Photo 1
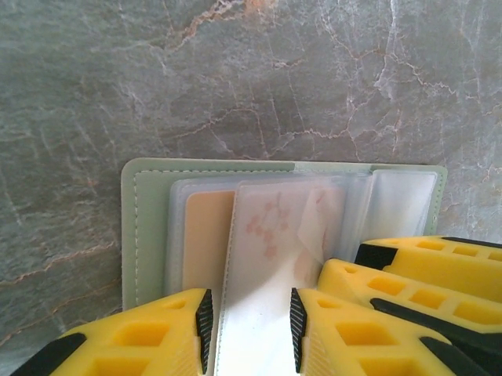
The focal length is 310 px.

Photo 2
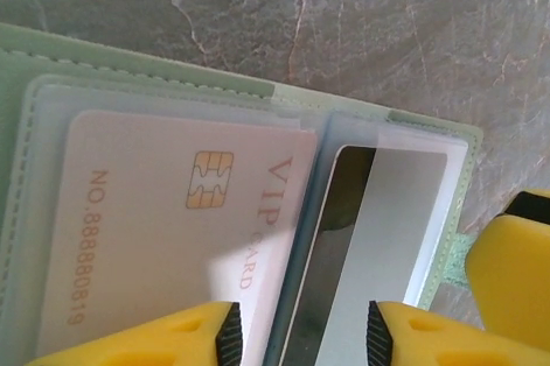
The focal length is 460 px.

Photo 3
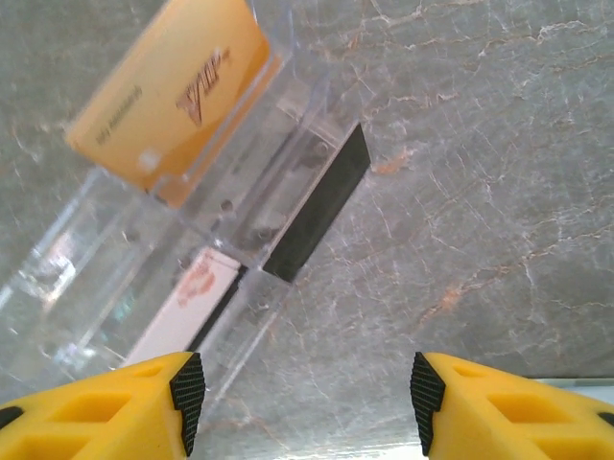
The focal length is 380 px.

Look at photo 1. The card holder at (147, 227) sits 38 mm from the gripper's fingertips.
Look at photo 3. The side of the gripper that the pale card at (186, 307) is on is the left.
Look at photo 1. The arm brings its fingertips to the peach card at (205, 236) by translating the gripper 14 mm left, 17 mm up and 10 mm forward.
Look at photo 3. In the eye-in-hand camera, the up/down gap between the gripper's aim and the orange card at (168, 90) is 58 mm up.
